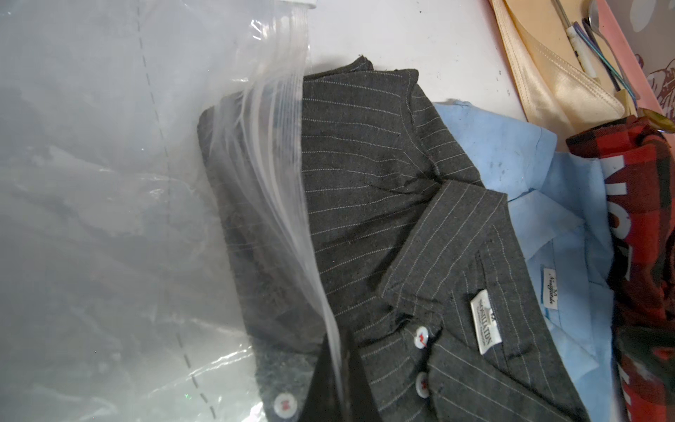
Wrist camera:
depth of the shirt near (364,183): 16.2 cm.
distance from camera to the spot at pixel (166,153): 15.0 cm.
the spot at pixel (347,187) distance from lens: 15.6 cm.
the spot at pixel (425,158) camera distance: 18.6 cm.
the shirt near (364,183) → the spot at pixel (166,153) length: 12.9 cm.
the spot at pixel (381,408) observed depth: 12.8 cm.
estimated 3D distance, the spot at pixel (425,158) to the spot at pixel (347,187): 7.4 cm.
nearest to cam (the spot at pixel (388,370)|the spot at pixel (315,392)): The spot at pixel (315,392).
